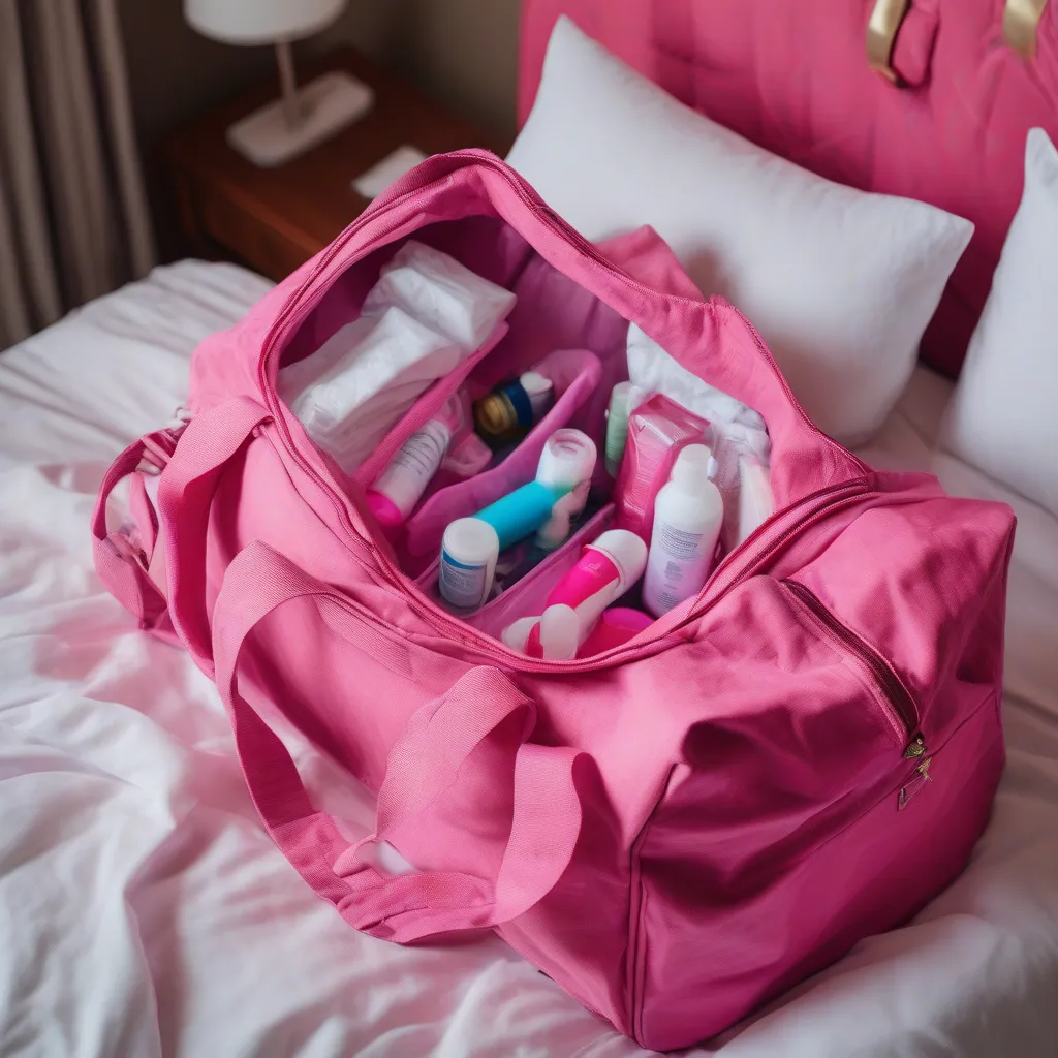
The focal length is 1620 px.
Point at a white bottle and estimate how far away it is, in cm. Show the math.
Pixel: (684, 531)
Opposite edges: (660, 616), (703, 444)
Apparent size = √((703 − 660)² + (616 − 444)²) = 177 px
Actual size ≈ 11.0 cm
Distance = focal length × actual size / apparent size = 1620 × 11.0 / 177 = 100.7 cm
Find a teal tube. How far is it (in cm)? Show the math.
Pixel: (521, 512)
Opposite edges: (493, 528), (568, 489)
Apparent size = √((568 − 493)² + (528 − 489)²) = 85 px
Actual size ≈ 5.6 cm
Distance = focal length × actual size / apparent size = 1620 × 5.6 / 85 = 106.7 cm
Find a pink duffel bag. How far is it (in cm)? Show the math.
Pixel: (620, 748)
Opposite edges: (194, 417), (951, 875)
Apparent size = √((951 − 194)² + (875 − 417)²) = 885 px
Actual size ≈ 51.2 cm
Distance = focal length × actual size / apparent size = 1620 × 51.2 / 885 = 93.7 cm
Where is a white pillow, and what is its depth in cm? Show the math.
Pixel: (745, 227)
Opposite edges: (541, 88), (916, 345)
Apparent size = √((916 − 541)² + (345 − 88)²) = 455 px
Actual size ≈ 31.9 cm
Distance = focal length × actual size / apparent size = 1620 × 31.9 / 455 = 113.6 cm
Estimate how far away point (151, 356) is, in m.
1.258
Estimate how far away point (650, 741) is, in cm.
86.8
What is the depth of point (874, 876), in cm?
97.8
